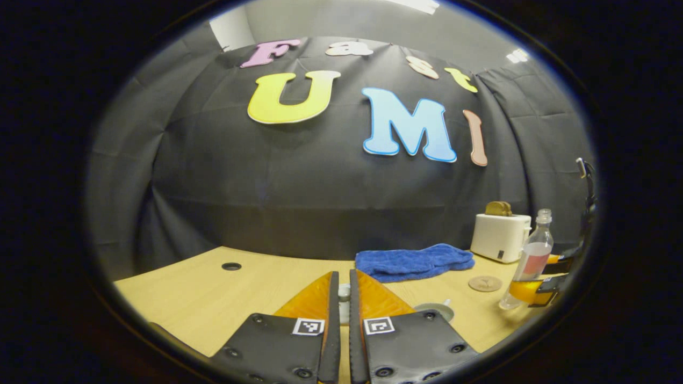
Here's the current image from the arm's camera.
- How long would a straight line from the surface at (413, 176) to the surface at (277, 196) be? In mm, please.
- Just about 453 millimeters.
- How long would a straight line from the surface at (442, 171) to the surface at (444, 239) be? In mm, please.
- Just about 293 millimeters.
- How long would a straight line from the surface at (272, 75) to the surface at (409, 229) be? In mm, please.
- Just about 899 millimeters.
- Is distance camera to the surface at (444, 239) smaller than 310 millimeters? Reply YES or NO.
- NO
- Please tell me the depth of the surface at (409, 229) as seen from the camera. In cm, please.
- 54.1 centimeters, roughly.
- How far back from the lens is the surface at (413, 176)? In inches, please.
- It's roughly 21.5 inches from the lens.
